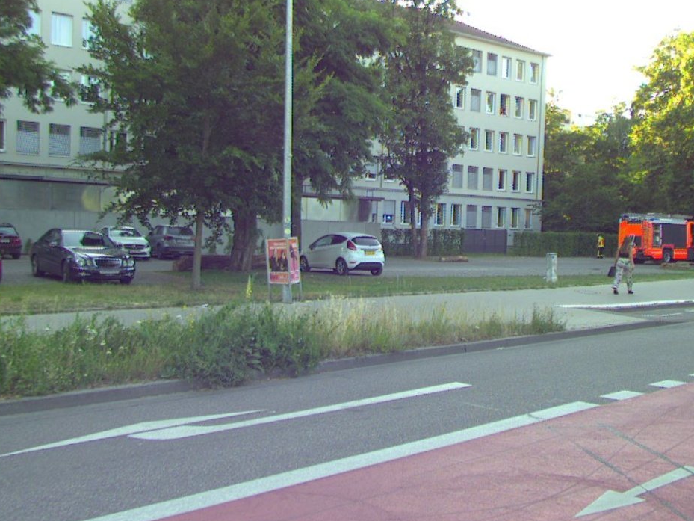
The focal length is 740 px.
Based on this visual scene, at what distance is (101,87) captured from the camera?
16.1 m

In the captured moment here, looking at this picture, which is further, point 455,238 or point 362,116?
point 455,238

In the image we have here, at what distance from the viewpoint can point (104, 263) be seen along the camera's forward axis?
19.3m

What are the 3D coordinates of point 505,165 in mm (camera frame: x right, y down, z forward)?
(13989, -8096, 65494)

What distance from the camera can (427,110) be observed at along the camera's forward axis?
4109 cm

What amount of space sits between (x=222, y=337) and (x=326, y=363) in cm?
153

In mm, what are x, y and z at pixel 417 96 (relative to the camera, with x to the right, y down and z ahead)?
(4037, -8945, 41958)

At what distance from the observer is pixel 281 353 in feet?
28.5

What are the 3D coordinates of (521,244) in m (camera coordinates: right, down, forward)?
(12.54, -1.17, 53.70)

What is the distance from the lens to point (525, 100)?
66647 mm

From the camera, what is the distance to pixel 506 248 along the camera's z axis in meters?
53.3

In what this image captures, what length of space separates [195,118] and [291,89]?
3.43m

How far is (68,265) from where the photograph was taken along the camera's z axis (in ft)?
63.1

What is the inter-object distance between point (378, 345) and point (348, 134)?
13.5 meters

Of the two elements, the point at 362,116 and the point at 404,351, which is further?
the point at 362,116

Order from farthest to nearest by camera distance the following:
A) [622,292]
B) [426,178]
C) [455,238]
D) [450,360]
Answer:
[455,238] → [426,178] → [622,292] → [450,360]

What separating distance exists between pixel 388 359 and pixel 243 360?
218cm

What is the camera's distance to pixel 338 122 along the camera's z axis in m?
22.8

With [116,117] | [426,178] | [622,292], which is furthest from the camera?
[426,178]

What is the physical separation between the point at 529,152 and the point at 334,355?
61.1m

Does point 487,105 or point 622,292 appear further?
point 487,105

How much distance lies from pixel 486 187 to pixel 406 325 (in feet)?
182

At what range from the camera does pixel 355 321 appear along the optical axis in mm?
10045
